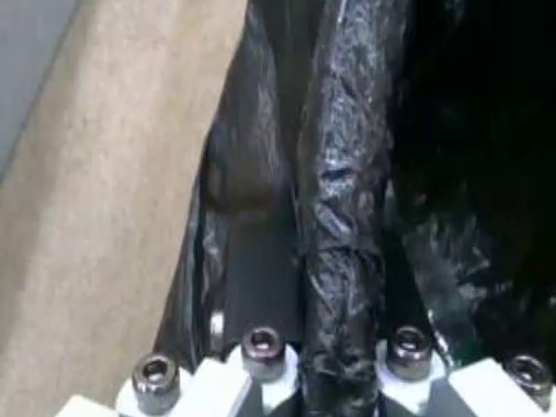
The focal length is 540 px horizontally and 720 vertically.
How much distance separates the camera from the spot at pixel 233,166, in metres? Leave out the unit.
0.128
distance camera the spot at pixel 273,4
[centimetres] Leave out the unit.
13.3
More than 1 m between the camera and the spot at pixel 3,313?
no
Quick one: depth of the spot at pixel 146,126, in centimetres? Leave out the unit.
58.8
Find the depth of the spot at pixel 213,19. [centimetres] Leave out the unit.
63.5
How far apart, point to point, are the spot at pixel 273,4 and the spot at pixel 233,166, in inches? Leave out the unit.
1.3
